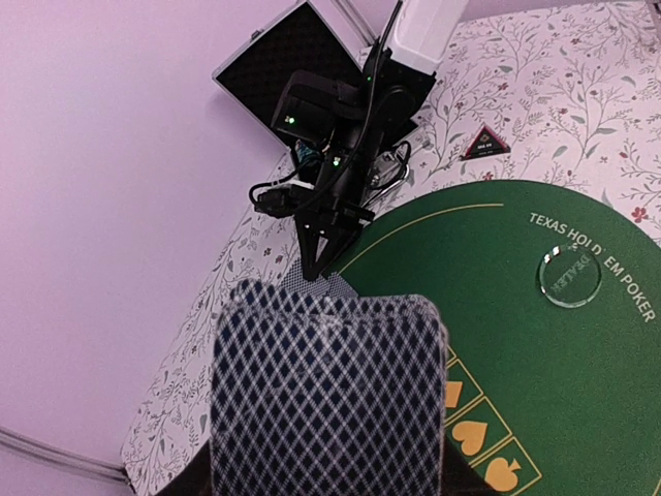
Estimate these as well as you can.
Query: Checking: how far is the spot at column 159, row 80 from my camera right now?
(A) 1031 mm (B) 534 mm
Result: B
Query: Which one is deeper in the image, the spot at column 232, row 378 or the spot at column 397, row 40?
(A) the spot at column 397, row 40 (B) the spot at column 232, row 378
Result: A
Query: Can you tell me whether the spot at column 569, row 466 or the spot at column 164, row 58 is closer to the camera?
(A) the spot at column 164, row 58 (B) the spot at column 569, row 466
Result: B
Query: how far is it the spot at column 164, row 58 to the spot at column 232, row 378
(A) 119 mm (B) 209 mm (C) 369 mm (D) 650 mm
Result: D
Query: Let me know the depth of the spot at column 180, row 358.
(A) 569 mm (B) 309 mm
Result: A
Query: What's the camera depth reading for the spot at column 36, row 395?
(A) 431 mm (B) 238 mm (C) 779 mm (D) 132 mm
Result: A
